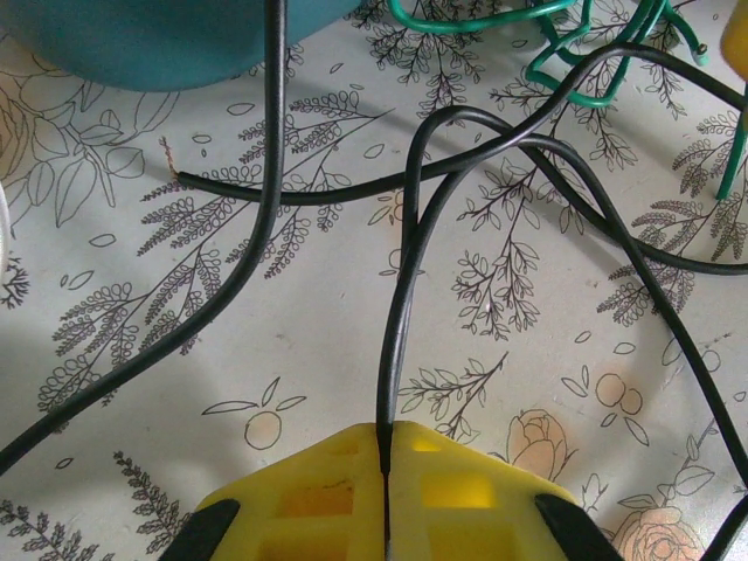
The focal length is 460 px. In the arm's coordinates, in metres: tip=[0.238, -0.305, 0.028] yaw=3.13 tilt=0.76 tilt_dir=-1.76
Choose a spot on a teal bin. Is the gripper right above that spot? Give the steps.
Teal bin: pixel (146, 46)
Spot straight below the gripper: (378, 444)
Offset right in the image ≈ -0.053 m
Offset up in the image ≈ 0.081 m
Image right, in the arm's axes = (cos(yaw), sin(yaw)) = (cos(3.13), sin(3.13)) = (-1.000, 0.012)
Image up, in the arm's axes = (-sin(yaw), cos(yaw)) = (-0.012, -1.000)
Move = offset right × image right + offset up × image up = -0.053 × (-1.000, 0.012) + 0.081 × (-0.012, -1.000) = (0.052, -0.082) m
Goal = tip + move = (0.238, -0.305) + (0.052, -0.082) = (0.290, -0.387) m
Distance to move = √(0.052² + (-0.082)²) = 0.097 m
Lined up (within 0.02 m)? 0.097 ≥ 0.02, so no
